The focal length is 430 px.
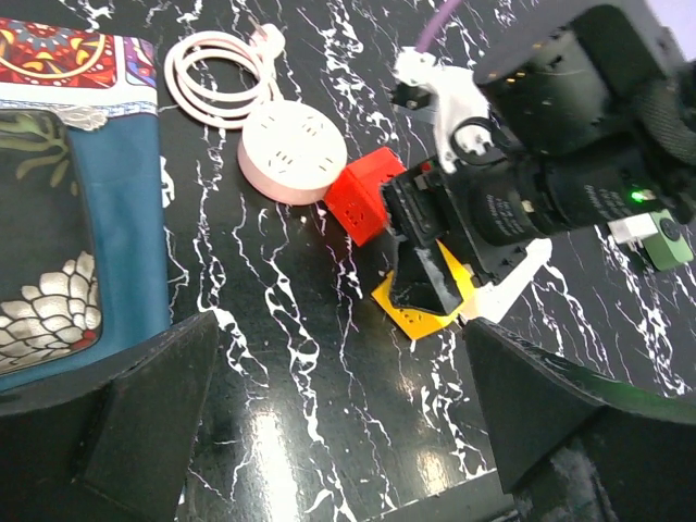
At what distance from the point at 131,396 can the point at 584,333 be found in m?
0.51

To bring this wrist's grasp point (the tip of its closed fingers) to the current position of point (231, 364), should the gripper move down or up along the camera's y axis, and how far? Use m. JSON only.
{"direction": "down", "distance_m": 0.058}

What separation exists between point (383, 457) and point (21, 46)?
0.45m

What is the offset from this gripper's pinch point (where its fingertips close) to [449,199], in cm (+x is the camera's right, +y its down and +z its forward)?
(6.6, -6.1, 12.2)

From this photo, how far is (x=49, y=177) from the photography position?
1.020 feet

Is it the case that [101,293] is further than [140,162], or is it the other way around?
[140,162]

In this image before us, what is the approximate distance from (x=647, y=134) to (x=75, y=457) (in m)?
0.23

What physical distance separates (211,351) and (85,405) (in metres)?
0.07

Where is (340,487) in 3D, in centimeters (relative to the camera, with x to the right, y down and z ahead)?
(-0.7, 17.1, 32.3)

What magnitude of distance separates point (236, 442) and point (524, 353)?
262 millimetres

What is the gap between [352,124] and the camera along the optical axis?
0.47 m

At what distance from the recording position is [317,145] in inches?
15.88

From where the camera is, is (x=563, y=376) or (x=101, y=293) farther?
(x=101, y=293)

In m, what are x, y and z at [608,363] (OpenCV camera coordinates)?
(0.297, 0.113, 0.481)

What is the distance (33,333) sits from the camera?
0.894 feet

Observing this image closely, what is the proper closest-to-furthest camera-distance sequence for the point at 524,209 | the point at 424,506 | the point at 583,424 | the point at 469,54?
the point at 583,424, the point at 524,209, the point at 424,506, the point at 469,54

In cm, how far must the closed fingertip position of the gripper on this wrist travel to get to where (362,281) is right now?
25.1

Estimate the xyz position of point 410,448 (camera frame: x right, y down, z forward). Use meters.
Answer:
(0.051, 0.155, 0.355)

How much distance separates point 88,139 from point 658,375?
0.65 metres

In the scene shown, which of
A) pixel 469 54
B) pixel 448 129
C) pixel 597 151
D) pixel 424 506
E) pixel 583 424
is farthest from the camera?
pixel 469 54

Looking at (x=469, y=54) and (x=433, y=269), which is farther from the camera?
(x=469, y=54)

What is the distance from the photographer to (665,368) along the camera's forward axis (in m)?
0.52

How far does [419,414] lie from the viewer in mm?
370

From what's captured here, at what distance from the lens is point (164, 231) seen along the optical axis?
0.34 m

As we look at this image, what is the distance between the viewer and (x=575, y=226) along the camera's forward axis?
0.24 metres

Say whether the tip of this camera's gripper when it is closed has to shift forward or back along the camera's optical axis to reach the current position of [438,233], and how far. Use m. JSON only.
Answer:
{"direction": "forward", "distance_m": 0.136}

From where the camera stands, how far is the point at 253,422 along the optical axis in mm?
317
